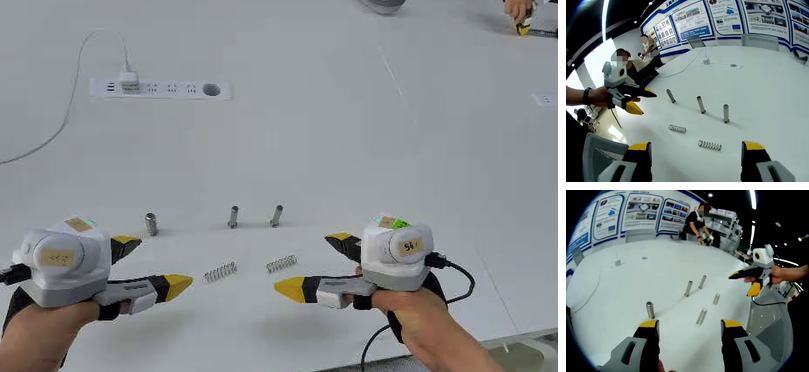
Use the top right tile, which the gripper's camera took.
Prompt: How far does the spot at (700,73) sit from the loose springs at (677,129) (centimeters)?
Response: 33.4 centimeters

Prompt: Compared with the spot at (752,92), is the spot at (653,52) closer to the camera? (Y/N)
Response: N

Prompt: What's the camera's distance to the loose springs at (677,129) (centimeters)?
Response: 23.7 centimeters

Prompt: Along the viewing direction, how far away is the spot at (700,73) (centimeters)?
Response: 48.8 centimeters

Prompt: Which one is more distant from the lens: the spot at (645,56) or the spot at (698,99)?
Response: the spot at (645,56)

Prompt: camera to the spot at (722,74) distance pls
(Unit: centimeters)
Response: 41.0 centimeters

Prompt: How far does the camera sit from the spot at (636,97) (centimeters)?
Response: 28.3 centimeters

